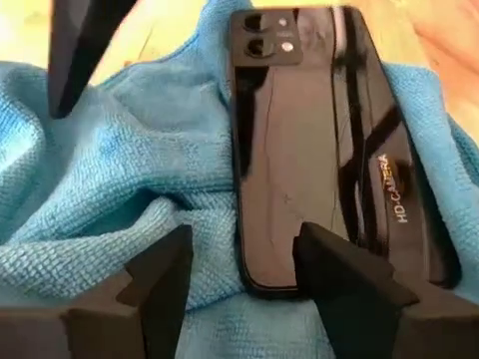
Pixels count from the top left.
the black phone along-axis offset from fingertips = 1.1 in.
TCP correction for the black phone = Right by 1.3 in; up by 0.9 in.
